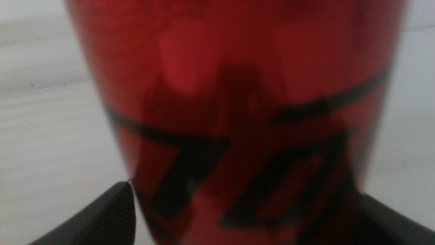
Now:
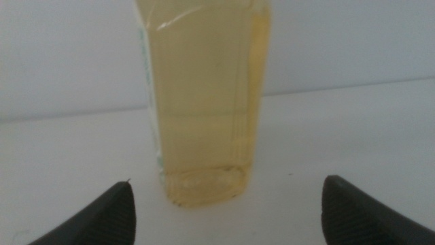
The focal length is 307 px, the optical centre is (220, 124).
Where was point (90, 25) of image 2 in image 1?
out of view
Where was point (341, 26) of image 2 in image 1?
out of view
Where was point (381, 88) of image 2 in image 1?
out of view
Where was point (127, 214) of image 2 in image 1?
on the gripper
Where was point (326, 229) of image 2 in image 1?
on the gripper
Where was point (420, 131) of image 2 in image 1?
out of view
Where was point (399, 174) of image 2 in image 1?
out of view
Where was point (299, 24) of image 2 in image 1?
out of view
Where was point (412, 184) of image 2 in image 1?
out of view
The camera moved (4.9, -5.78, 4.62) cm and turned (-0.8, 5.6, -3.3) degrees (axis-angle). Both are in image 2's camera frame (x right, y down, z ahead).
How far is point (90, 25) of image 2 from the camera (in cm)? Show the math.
Same point in image 1: out of view, so can't triangulate
Estimated depth ≈ 23.6 cm
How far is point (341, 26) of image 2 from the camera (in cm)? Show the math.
Same point in image 1: out of view, so can't triangulate
Estimated depth ≈ 28.3 cm
